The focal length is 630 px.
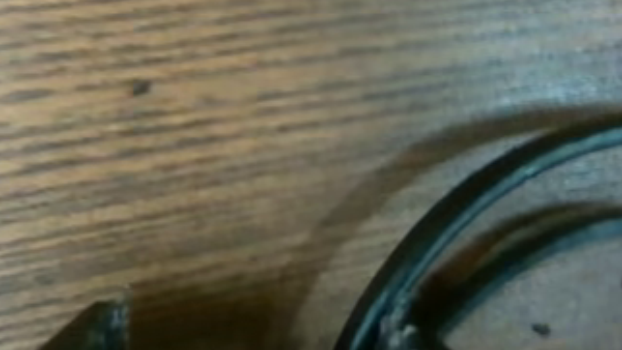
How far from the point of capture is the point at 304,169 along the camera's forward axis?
11.1 cm

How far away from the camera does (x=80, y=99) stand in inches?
3.85

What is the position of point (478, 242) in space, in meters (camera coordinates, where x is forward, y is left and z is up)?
(0.123, -0.031, -0.012)

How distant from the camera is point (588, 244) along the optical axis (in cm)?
13.1

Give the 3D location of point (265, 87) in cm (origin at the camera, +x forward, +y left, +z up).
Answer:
(10.7, 0.8, 1.5)

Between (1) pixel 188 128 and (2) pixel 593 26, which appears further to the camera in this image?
(2) pixel 593 26

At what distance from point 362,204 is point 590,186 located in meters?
0.05

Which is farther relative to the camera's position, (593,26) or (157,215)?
(593,26)

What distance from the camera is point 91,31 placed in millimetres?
97

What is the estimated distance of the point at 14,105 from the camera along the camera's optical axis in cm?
9.5

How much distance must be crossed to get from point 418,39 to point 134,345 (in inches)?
2.86

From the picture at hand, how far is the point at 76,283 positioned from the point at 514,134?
0.08m

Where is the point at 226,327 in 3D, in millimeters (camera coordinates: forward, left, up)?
(110, 15, -26)

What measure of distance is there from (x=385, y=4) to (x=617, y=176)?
0.197ft

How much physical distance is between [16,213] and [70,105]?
19mm

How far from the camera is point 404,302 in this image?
0.388ft

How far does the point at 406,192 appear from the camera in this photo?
0.385 feet

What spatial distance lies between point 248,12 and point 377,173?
0.121 ft

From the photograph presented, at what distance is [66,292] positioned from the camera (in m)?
0.10

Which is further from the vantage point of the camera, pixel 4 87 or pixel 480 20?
pixel 480 20

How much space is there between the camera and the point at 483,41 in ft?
0.39
